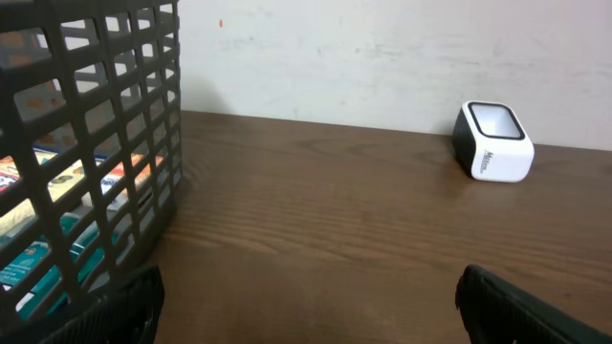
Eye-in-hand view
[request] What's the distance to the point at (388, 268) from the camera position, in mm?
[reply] Roughly 315 mm
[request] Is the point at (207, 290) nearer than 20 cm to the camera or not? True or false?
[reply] False
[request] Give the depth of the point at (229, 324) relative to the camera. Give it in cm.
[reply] Roughly 25.2 cm
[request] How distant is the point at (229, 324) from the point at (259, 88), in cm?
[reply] Roughly 45.0 cm
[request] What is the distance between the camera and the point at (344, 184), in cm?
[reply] Roughly 43.7 cm
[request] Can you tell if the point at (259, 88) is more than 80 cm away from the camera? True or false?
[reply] False
